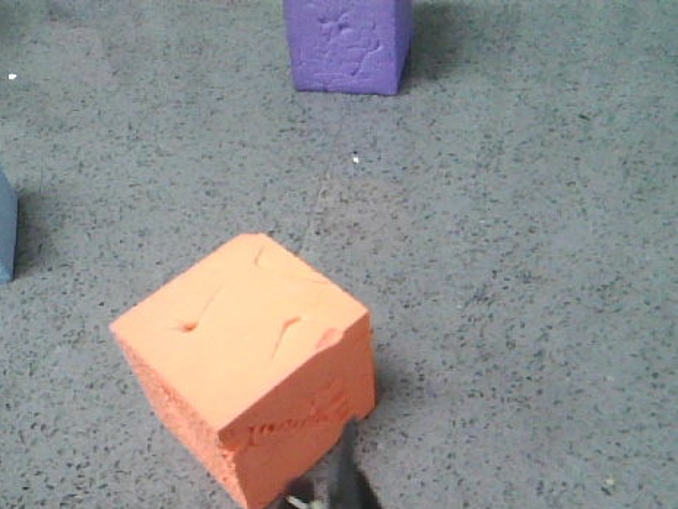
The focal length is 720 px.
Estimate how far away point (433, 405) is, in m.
0.273
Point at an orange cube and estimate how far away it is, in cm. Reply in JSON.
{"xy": [249, 351], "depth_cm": 22.2}
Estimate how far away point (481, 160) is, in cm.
35.8
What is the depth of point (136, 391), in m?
0.292
